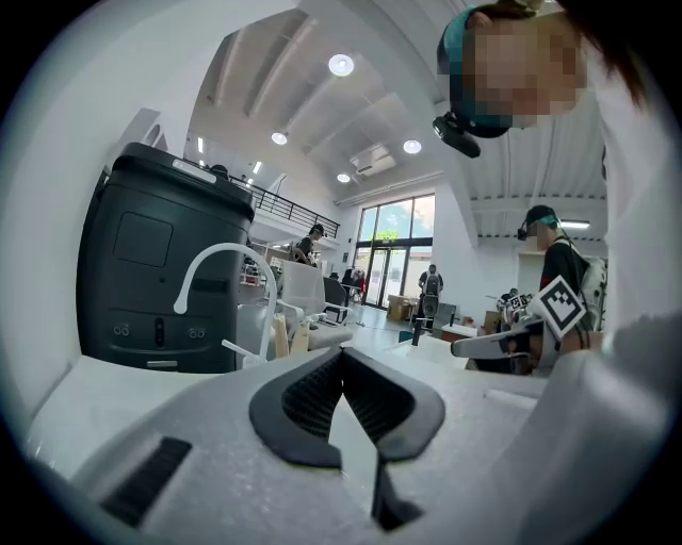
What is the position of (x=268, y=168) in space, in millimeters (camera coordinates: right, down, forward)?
(-2490, -3449, 4775)

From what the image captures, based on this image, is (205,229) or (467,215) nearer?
(205,229)

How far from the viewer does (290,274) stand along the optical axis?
1237 millimetres

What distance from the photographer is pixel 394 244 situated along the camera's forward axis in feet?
17.733

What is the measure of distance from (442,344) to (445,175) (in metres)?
1.975

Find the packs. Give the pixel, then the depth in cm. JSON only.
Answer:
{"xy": [285, 335], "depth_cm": 37.5}

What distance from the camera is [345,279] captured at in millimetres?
6033

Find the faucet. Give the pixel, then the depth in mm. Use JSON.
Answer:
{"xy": [271, 283], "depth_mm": 324}

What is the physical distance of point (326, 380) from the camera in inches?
3.29

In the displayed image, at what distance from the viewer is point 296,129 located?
4.044m

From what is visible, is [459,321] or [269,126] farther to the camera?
[269,126]

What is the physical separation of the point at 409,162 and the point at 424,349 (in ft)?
18.678

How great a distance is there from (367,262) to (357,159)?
146.09 inches

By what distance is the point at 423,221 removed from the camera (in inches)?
188.23

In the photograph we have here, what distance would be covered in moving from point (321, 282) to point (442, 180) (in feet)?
16.849

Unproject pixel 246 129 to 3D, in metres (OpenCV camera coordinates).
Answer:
(-2.893, -4.316, 3.629)

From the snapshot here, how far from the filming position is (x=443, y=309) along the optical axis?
352.2cm

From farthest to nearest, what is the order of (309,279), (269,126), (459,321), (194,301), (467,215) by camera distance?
(269,126) → (459,321) → (467,215) → (309,279) → (194,301)

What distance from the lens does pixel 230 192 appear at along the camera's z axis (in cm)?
39.5
